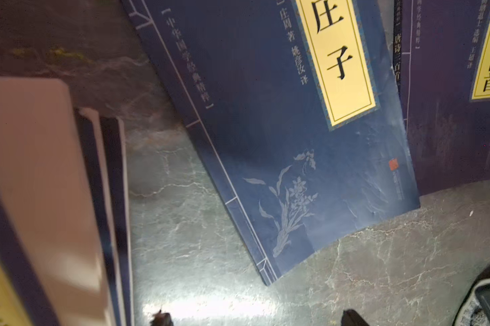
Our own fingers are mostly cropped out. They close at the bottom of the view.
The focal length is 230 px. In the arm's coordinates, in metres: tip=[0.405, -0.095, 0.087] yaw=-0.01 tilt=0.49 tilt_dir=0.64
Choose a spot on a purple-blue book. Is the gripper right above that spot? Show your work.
Purple-blue book: pixel (454, 116)
Where the gripper would land: (217, 252)
Gap right in the image ≈ 0.231 m
Gap up in the image ≈ 0.097 m
Image right, in the arm's axes = (cos(yaw), sin(yaw)) = (cos(-0.01), sin(-0.01)) = (1.000, -0.010)
Image up, in the arm's axes = (-sin(yaw), cos(yaw)) = (0.010, 1.000)
Move = gap right · image right + gap up · image up = 0.231 · (1.000, -0.010) + 0.097 · (0.010, 1.000) = (0.232, 0.095) m
Target = tip + move = (0.405, -0.095) + (0.232, 0.095) = (0.637, 0.000) m
Length of the move = √(0.232² + 0.095²) = 0.251 m
Lined up (within 0.02 m)? 0.251 ≥ 0.02, so no
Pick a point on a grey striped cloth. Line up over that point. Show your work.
Grey striped cloth: pixel (476, 322)
Where the gripper would land: (217, 252)
Gap right in the image ≈ 0.367 m
Gap up in the image ≈ -0.161 m
Image right, in the arm's axes = (cos(yaw), sin(yaw)) = (cos(-0.01), sin(-0.01)) = (1.000, -0.010)
Image up, in the arm's axes = (-sin(yaw), cos(yaw)) = (0.010, 1.000)
Move = gap right · image right + gap up · image up = 0.367 · (1.000, -0.010) + (-0.161) · (0.010, 1.000) = (0.365, -0.165) m
Target = tip + move = (0.405, -0.095) + (0.365, -0.165) = (0.770, -0.260) m
Length of the move = √(0.365² + (-0.165)²) = 0.401 m
Already lined up (within 0.02 m)? 0.401 ≥ 0.02, so no
